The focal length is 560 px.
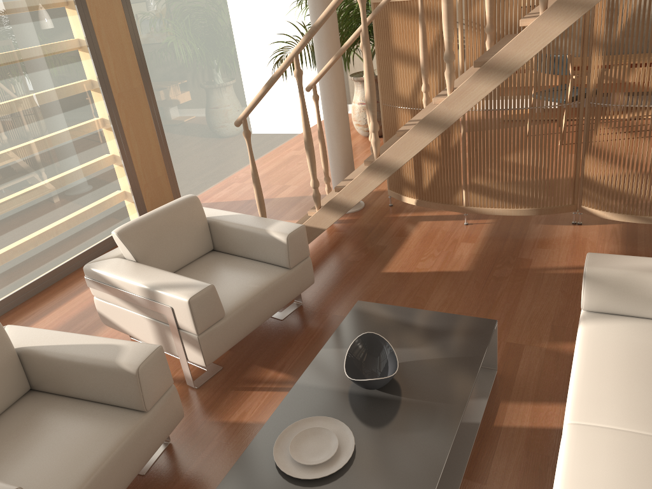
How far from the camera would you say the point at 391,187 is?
183 inches

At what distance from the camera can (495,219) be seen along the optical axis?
13.9 ft

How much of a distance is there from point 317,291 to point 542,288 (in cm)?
137

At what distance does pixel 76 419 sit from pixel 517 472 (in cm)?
173

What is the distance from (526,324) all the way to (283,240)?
1391mm

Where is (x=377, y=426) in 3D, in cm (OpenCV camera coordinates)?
(19, 68, 209)

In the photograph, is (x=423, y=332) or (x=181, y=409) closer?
(x=181, y=409)

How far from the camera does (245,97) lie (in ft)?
20.5

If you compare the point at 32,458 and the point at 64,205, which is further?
the point at 64,205

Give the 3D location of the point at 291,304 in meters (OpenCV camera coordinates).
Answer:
(-0.21, 0.38, 3.52)

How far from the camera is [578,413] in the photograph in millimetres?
1909

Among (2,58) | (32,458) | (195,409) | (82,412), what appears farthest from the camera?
(2,58)

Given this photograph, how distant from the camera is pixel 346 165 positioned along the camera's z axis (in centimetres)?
461

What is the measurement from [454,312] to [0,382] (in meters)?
2.26

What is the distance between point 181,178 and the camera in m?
5.43

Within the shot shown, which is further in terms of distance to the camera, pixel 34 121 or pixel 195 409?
pixel 34 121

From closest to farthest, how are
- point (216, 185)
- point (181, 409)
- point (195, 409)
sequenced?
point (181, 409) < point (195, 409) < point (216, 185)

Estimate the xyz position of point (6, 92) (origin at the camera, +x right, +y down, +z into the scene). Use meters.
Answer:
(-2.16, -1.03, 3.81)

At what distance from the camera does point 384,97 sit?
4306 mm

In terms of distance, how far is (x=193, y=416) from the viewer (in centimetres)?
272

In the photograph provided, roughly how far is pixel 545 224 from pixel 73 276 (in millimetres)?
3553

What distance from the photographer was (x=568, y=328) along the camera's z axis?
9.69 feet

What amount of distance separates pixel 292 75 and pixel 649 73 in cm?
394
